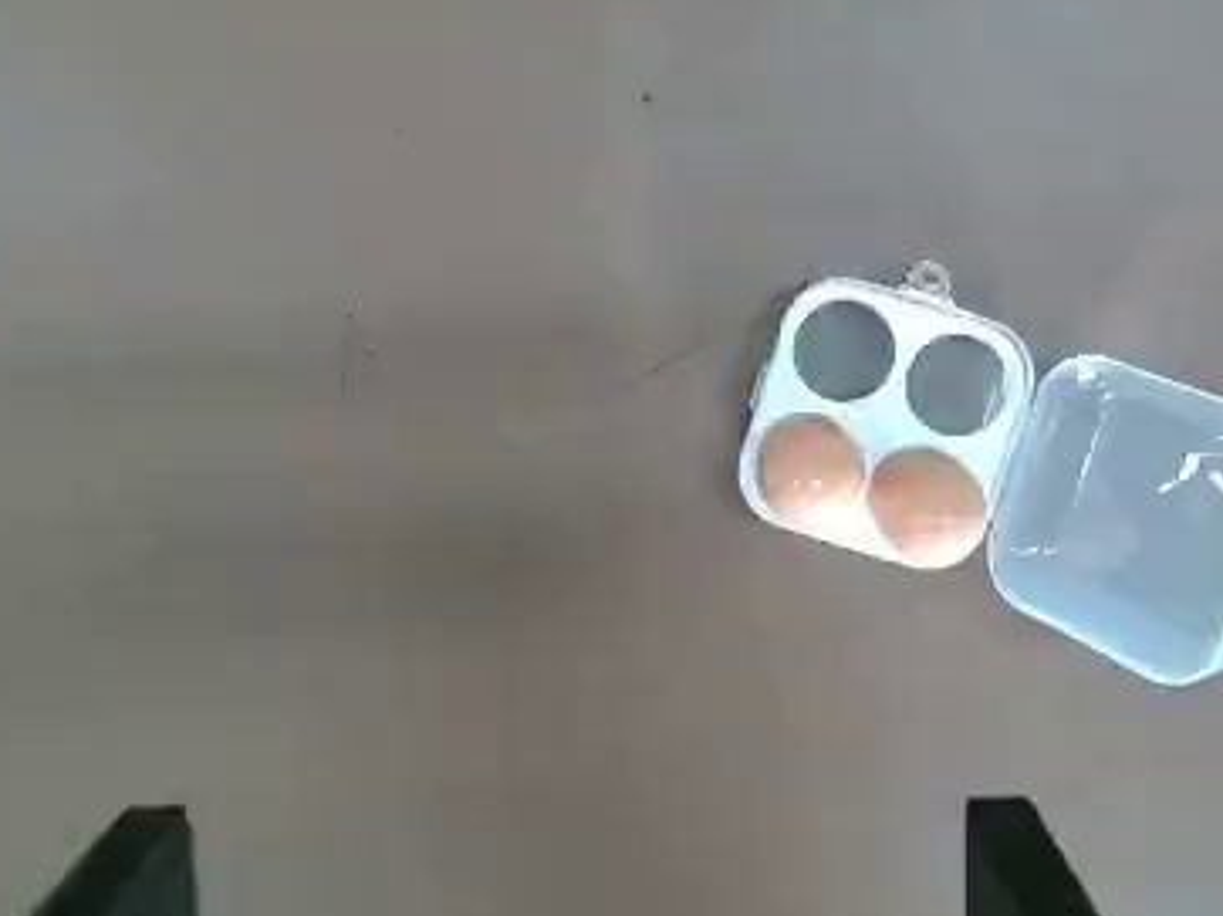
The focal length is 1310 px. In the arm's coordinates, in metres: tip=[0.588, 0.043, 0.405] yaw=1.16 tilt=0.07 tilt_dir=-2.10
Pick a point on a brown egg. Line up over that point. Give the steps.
Brown egg: pixel (924, 498)
Spot straight below the gripper: (709, 378)
Gap right in the picture ≈ 0.082 m
Gap up in the picture ≈ -0.037 m
Picture right, in the arm's axes = (cos(yaw), sin(yaw)) = (cos(1.16), sin(1.16)) = (0.399, 0.917)
Picture up, in the arm's axes = (-sin(yaw), cos(yaw)) = (-0.917, 0.399)
Move = gap right * picture right + gap up * picture up = 0.082 * (0.399, 0.917) + (-0.037) * (-0.917, 0.399) = (0.067, 0.060) m
Goal = tip + move = (0.588, 0.043) + (0.067, 0.060) = (0.655, 0.103) m
Distance to move = sqrt(0.067^2 + 0.060^2) = 0.090 m
Lined up before the move (within 0.02 m)? 0.090 >= 0.02, so no
